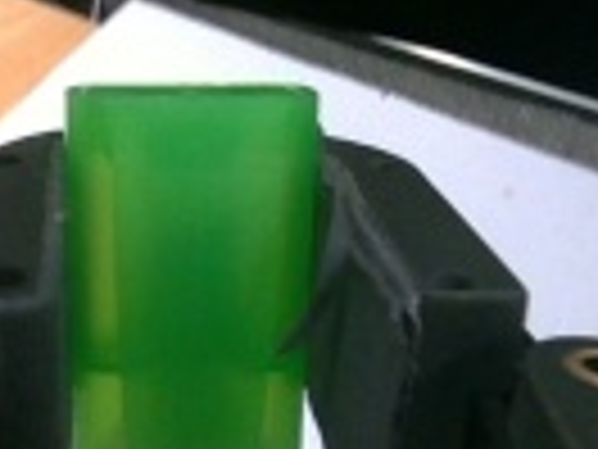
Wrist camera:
- Looking at this photo, what's the depth of point x=554, y=292? A rough figure will do. Spell it out.
- Fourteen inches.
- point x=500, y=6 vs point x=405, y=297, which is further away
- Point x=500, y=6.
- For point x=432, y=405 and point x=559, y=183, whose distance to the camera is larger?
- Point x=559, y=183.
- Now find how far point x=559, y=183 is from point x=405, y=297. A rough figure will do. Spell it out.
- Thirteen inches.
- What's the range from the camera to point x=351, y=369? A rough figure will do. Spell it out.
- Four inches.
- What's the camera depth reading for point x=133, y=43? A rough figure will do. Spell it out.
- Seventeen inches.
- How much distance lies between point x=432, y=405 and point x=554, y=292, point to point? A rough figure will do. Spell it out.
- Eleven inches.
